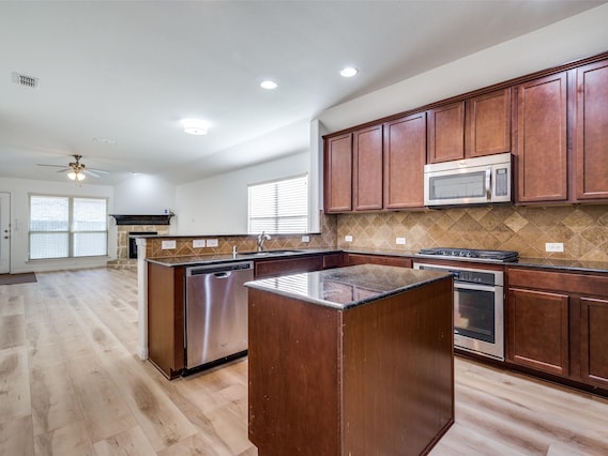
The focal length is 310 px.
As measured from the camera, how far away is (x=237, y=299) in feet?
9.09

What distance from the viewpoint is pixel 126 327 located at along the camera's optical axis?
12.2 feet

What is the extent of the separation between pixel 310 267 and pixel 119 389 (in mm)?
1994

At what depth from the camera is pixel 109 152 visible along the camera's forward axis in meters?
6.00

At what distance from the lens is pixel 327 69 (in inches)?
116

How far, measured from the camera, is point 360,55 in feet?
8.85

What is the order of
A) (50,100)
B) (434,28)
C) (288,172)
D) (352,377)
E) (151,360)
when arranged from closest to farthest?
(352,377)
(434,28)
(151,360)
(50,100)
(288,172)

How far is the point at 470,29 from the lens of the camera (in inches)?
92.4

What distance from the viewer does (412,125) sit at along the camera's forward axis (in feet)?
11.2

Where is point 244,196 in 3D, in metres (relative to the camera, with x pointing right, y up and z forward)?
(-1.23, 0.65, 6.50)

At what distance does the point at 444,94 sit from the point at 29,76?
4.05 metres

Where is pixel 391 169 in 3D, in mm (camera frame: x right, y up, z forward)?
(1010, 676, 3624)

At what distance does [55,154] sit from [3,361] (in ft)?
15.3

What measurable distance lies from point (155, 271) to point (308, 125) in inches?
112

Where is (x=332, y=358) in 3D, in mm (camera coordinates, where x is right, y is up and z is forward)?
(104, -480, 1157)

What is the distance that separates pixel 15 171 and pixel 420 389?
9.68 meters

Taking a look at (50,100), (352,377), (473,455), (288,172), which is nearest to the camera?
(352,377)

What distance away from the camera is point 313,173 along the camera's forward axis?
443 cm

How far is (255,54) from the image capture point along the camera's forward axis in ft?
8.84

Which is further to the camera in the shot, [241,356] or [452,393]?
[241,356]

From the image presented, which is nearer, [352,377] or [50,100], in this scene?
[352,377]

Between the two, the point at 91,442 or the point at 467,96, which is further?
the point at 467,96

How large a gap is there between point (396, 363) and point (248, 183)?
213 inches
